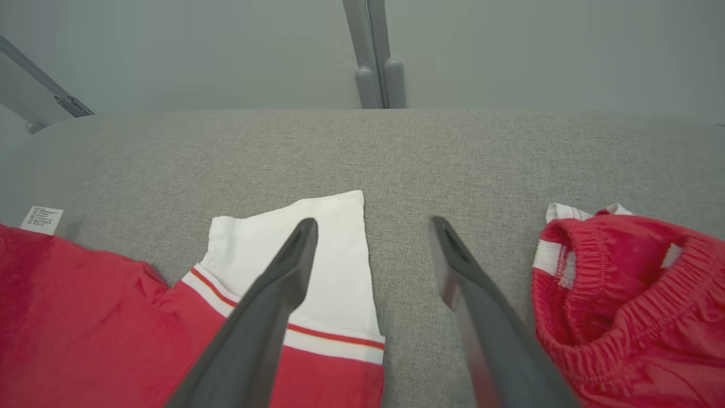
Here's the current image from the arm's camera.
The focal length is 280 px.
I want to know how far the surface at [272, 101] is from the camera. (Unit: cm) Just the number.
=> 68.5
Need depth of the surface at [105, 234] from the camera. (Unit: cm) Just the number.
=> 26.8
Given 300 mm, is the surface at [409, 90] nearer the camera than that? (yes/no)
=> no
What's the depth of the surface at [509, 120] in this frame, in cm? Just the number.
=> 26.9
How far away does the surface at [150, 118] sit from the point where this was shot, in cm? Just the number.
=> 39.5
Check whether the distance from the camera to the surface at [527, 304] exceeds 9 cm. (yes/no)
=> yes
